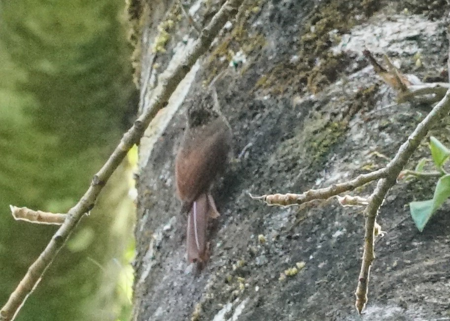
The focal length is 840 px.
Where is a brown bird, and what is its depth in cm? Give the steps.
Location: (201, 169)
Edge pixels: (192, 261), (209, 94)
Size in pixels = √((209 - 192)² + (261 - 94)²) = 168 px
Physical size ≈ 20.1 cm
Distance from the camera = focal length × physical size / size in pixels = 840 × 20.1 / 168 = 100.5 cm
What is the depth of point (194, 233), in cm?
96.1
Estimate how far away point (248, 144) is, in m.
0.96
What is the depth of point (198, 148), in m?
1.02
